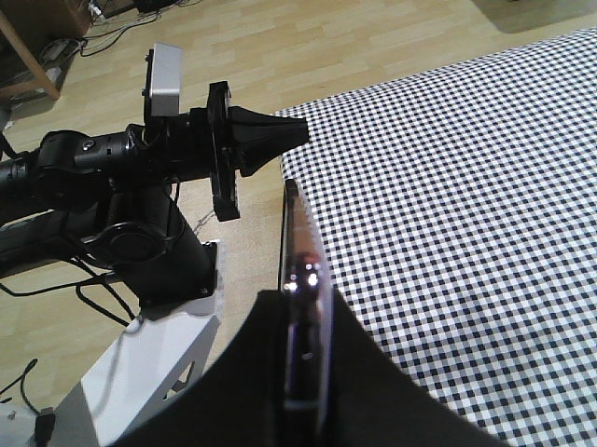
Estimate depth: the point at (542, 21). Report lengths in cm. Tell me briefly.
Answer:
The point at (542, 21) appears at a camera distance of 224.5 cm.
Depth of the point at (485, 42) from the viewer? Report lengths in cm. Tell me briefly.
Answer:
The point at (485, 42) appears at a camera distance of 221.2 cm.
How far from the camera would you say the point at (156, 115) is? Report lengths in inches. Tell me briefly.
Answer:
The camera is separated from the point at (156, 115) by 15.2 in.
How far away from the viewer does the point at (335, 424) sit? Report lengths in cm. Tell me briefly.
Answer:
The point at (335, 424) lies at roughly 8.9 cm from the camera.
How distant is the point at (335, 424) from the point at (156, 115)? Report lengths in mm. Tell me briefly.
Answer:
A string stretched from the point at (156, 115) to the point at (335, 424) would measure 345 mm.
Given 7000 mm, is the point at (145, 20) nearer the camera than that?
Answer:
Yes
